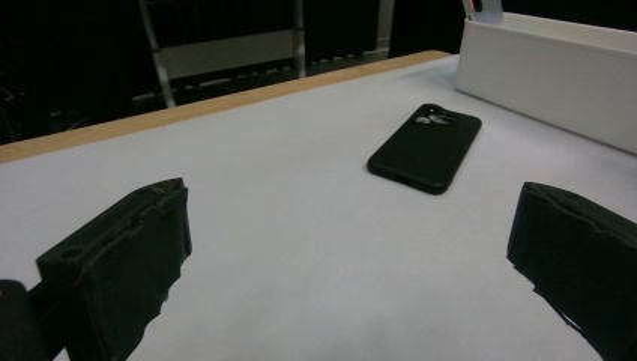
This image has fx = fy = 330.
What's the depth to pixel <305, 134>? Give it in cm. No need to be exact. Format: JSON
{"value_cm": 37}

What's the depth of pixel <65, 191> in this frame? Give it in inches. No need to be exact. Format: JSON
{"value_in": 11}

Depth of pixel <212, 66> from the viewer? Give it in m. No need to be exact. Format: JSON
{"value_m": 1.67}

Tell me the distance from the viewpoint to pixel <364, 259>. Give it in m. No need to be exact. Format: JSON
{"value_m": 0.23}

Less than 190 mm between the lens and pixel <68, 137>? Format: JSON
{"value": false}

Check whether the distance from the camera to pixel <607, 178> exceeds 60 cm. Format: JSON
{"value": false}

